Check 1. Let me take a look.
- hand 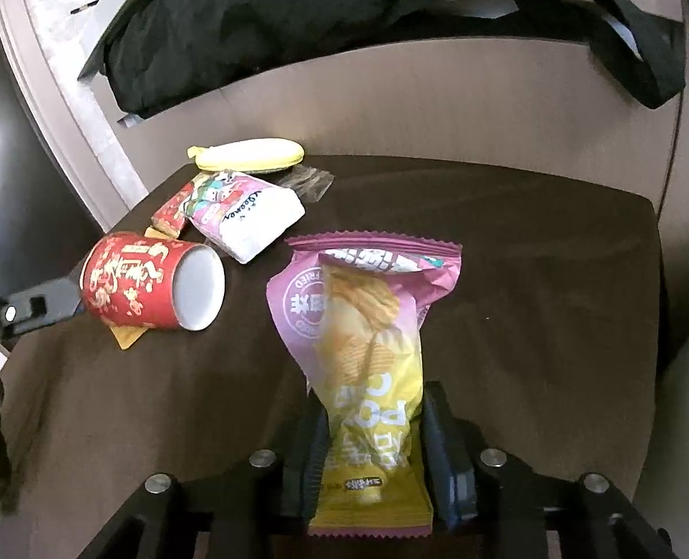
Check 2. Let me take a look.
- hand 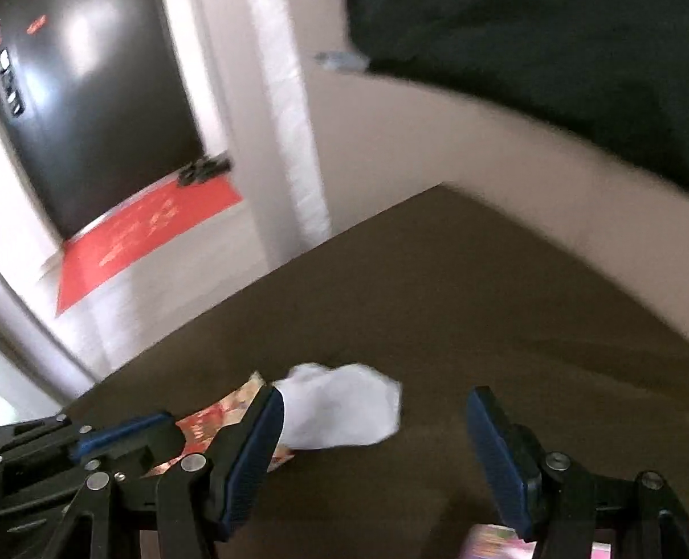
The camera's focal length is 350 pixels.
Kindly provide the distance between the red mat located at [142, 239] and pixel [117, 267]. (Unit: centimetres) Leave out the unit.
16.7
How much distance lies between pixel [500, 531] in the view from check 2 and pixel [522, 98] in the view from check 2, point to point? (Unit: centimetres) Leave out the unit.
28.9
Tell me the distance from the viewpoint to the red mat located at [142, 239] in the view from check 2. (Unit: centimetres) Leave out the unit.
135.2
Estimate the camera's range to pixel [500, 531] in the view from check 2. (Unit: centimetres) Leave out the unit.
11.5
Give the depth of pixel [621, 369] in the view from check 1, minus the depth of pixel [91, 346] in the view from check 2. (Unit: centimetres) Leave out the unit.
-87.0
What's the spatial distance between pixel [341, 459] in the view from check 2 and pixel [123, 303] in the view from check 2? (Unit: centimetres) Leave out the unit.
122.3
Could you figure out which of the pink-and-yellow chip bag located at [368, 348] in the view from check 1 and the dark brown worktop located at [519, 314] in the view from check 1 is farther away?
dark brown worktop
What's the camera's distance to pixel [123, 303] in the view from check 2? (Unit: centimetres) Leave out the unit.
109.6
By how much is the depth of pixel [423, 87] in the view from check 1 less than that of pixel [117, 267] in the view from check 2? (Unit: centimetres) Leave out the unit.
102.9
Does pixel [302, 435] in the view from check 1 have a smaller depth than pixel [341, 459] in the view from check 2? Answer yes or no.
yes
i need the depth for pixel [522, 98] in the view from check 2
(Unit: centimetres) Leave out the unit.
22.4
